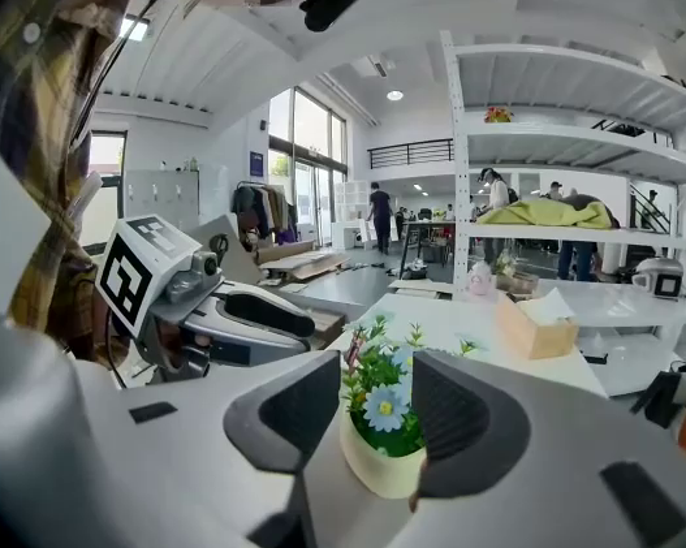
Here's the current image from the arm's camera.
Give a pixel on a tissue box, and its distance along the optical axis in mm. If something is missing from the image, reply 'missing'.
(534, 327), 296 millimeters
